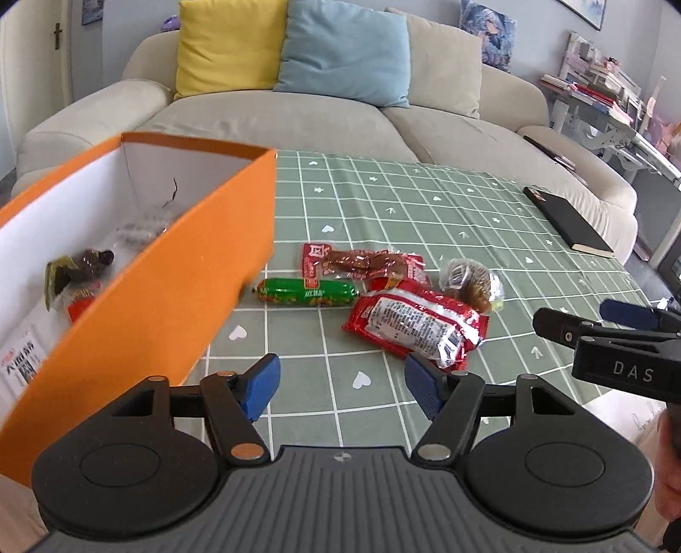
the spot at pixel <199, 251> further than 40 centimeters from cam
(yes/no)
No.
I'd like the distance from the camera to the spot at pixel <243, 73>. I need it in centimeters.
About 84.2 centimeters.
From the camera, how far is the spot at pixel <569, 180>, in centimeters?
About 78.5 centimeters.
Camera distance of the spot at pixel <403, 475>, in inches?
About 2.1 inches.
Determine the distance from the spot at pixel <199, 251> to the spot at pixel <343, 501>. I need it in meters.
About 0.176 meters.
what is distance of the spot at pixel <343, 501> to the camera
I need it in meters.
About 0.047 meters.
